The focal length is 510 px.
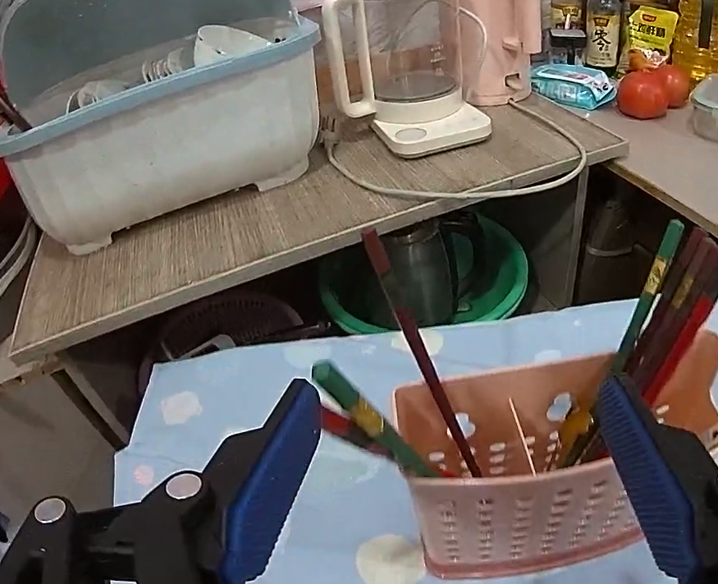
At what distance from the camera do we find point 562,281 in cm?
80.8

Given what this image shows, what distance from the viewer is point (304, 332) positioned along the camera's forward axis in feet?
2.559

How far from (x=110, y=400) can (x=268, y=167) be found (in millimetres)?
376

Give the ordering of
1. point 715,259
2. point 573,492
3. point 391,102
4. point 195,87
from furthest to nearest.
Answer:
point 391,102 → point 195,87 → point 573,492 → point 715,259

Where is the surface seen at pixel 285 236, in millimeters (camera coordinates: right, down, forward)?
(-77, -56, 526)

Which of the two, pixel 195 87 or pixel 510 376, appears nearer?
pixel 510 376

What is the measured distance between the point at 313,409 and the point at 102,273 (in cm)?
51.1

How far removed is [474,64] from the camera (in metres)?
0.670

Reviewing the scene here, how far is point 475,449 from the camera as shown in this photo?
284 mm

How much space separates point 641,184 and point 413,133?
305mm

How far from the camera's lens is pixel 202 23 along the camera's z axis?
2.029 ft

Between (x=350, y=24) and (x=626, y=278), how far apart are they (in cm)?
64.6

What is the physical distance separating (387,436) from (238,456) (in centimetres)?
10.2

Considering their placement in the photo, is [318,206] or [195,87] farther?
[318,206]

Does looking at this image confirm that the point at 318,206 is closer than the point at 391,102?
Yes

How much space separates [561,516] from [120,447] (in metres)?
0.634

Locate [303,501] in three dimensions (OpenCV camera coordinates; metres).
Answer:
(-0.047, 0.158, 0.360)

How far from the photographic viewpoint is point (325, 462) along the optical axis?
15.10 inches

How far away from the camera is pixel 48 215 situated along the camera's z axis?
502 mm

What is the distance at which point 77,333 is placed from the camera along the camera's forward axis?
1.534 feet

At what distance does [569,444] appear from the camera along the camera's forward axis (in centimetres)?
27.7

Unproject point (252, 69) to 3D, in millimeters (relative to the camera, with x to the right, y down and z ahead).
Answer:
(-118, -224, 479)

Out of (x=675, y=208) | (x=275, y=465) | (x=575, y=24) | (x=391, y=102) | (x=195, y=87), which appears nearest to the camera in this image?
(x=275, y=465)
